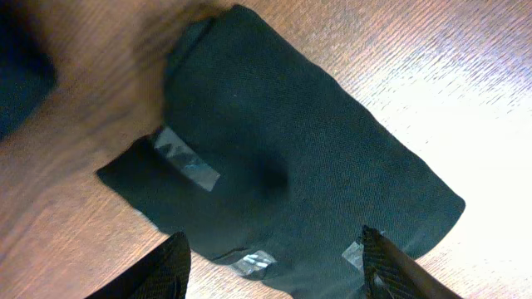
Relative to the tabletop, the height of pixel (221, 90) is forty-two millimetres.
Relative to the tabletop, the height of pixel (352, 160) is thirty-eight millimetres.
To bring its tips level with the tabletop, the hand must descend ninety-five millimetres.
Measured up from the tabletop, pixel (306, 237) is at forty-three millimetres.
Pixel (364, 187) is thirty-eight millimetres above the tabletop.
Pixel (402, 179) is thirty-four millimetres above the tabletop.
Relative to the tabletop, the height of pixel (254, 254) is forty-four millimetres.
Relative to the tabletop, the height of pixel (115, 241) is zero millimetres.
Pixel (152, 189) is forty-six millimetres above the tabletop.
